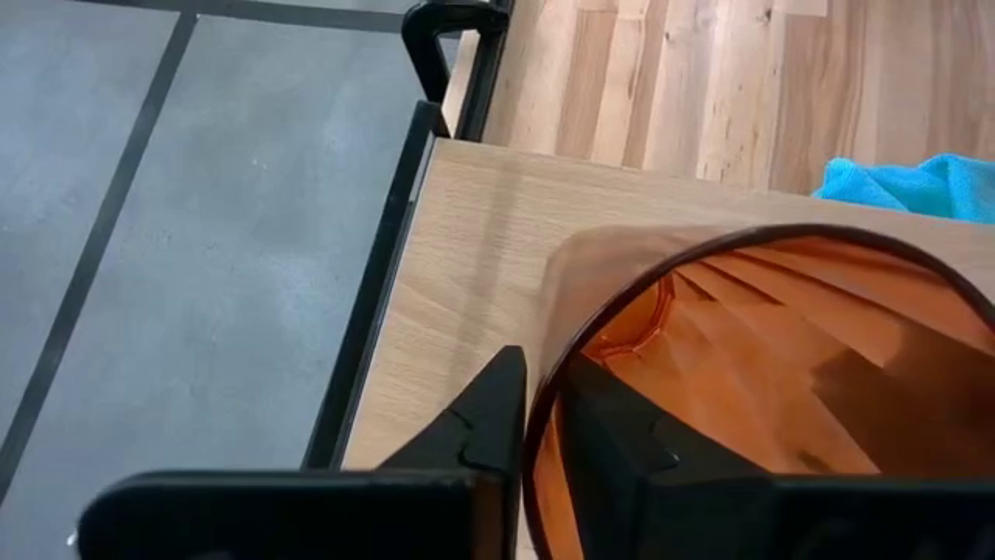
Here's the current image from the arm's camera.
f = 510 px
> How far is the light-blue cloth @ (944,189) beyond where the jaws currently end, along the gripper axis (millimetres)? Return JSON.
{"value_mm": 264}
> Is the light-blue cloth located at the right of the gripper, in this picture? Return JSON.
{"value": true}
